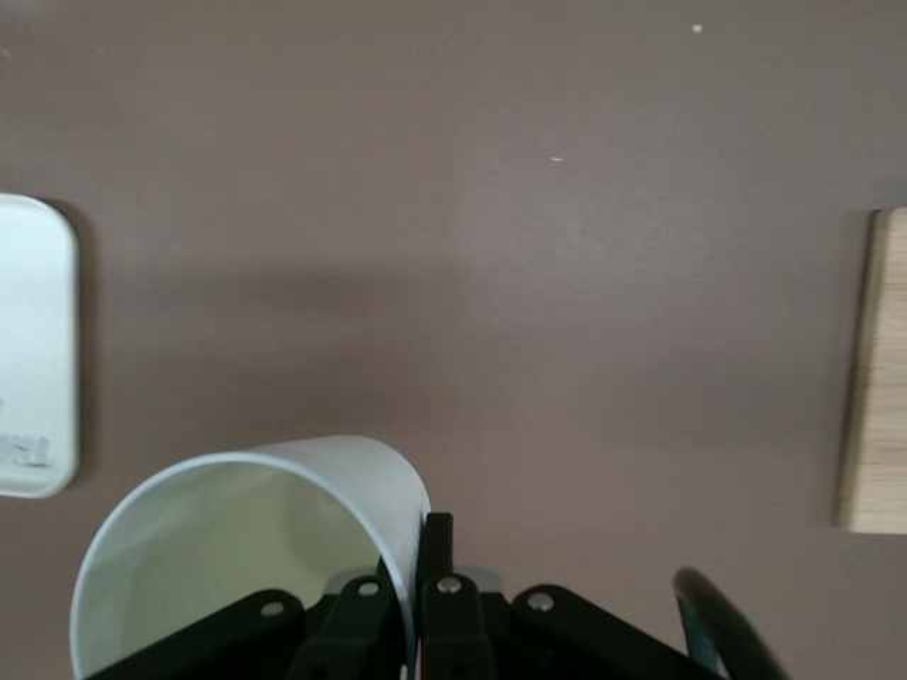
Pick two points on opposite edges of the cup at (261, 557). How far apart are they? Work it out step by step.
True size ~ 7.5 cm
Opposite edges: (83, 559), (416, 556)
Size in pixels = sqrt((416 - 83)**2 + (559 - 556)**2) = 333 px
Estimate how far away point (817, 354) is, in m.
0.397
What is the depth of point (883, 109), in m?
0.372
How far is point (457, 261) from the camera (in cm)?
38.9
